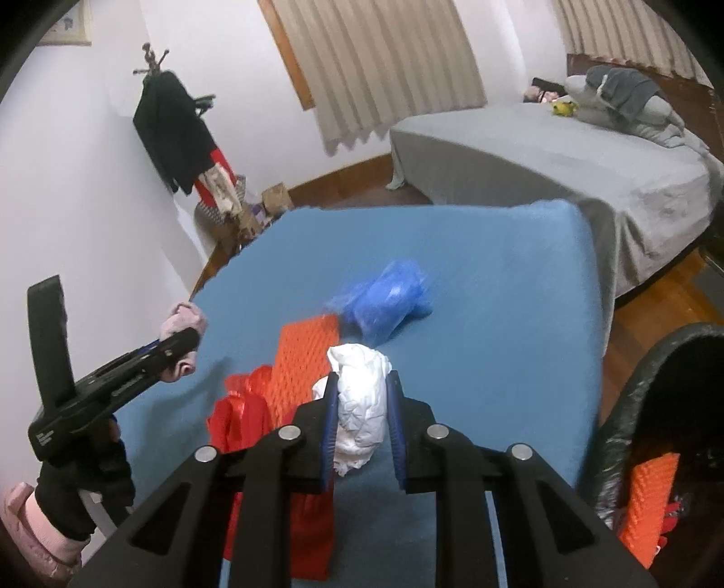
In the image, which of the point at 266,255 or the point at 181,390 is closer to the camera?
the point at 181,390

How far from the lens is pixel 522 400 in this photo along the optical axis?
167 millimetres

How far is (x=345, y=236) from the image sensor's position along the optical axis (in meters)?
0.427

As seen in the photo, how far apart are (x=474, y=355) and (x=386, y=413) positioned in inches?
4.73

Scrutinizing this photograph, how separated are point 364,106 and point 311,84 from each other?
0.482 metres

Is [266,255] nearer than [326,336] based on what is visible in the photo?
No

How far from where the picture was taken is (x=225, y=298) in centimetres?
41.8

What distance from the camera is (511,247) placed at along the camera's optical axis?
28.7 cm

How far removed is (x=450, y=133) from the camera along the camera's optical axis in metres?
1.061

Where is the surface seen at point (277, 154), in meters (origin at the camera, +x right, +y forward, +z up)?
(-0.738, 2.082, 1.336)

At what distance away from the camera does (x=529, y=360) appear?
0.614 ft

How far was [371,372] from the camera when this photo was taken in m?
0.123

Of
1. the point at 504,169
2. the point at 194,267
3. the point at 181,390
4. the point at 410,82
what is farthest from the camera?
the point at 410,82

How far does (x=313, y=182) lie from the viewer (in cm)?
228.5

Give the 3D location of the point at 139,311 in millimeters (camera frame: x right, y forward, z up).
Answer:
(-957, 915, -13)

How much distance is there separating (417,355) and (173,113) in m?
1.616

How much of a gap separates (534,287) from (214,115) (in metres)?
2.582
